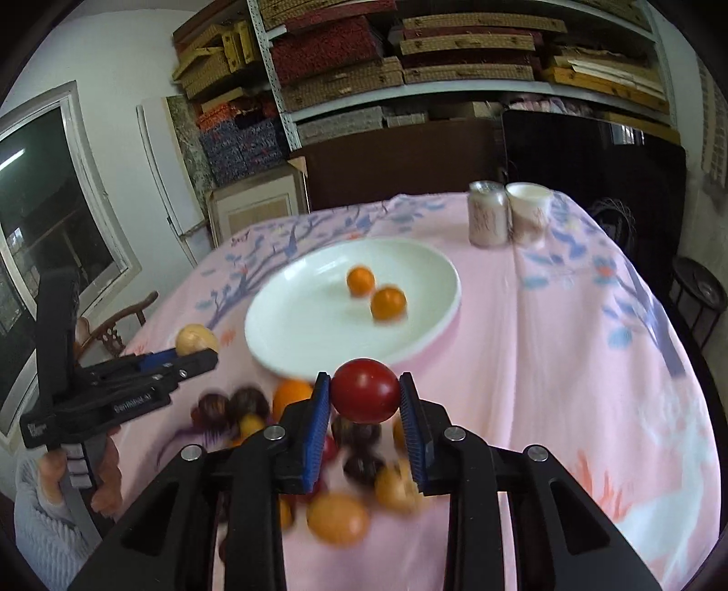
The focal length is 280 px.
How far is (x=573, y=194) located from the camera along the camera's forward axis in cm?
80.7

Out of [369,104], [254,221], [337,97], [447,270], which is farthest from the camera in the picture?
[254,221]

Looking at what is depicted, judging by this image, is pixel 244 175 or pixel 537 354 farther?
pixel 244 175

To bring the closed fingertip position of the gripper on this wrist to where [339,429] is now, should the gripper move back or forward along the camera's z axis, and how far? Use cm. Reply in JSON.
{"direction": "forward", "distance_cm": 7.7}

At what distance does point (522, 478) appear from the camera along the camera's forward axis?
0.056 m

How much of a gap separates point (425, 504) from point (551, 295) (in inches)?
10.36

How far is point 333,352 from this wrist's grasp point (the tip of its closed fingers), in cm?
16.4

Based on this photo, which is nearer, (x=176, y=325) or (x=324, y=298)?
(x=324, y=298)

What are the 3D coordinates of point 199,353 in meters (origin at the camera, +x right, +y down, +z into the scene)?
(-0.131, 0.034, 0.192)

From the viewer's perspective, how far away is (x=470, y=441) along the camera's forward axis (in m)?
0.069

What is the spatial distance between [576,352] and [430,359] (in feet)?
0.488

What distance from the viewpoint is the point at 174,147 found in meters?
1.060

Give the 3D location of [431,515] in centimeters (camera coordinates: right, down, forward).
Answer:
(4.5, 14.2, 15.2)

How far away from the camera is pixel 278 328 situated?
13.16 inches

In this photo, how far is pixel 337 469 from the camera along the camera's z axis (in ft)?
0.648

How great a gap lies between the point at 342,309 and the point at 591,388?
287mm

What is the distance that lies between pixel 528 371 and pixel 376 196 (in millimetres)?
1075

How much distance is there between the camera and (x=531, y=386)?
0.207 meters

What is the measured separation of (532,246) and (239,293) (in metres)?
0.480

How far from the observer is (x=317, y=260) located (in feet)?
1.358

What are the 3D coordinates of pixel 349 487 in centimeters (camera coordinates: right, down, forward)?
(-1.3, 13.6, 18.4)

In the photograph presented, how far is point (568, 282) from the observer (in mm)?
281

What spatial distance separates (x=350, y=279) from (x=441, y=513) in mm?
273

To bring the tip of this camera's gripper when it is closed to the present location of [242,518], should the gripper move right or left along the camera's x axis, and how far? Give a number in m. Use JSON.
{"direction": "left", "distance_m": 0.027}

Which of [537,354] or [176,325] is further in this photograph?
[176,325]

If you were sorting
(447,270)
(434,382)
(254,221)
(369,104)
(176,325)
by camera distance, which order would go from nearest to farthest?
(434,382)
(447,270)
(176,325)
(369,104)
(254,221)

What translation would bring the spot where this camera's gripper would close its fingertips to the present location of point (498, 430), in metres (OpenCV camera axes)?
(0.103, 0.058, 0.059)
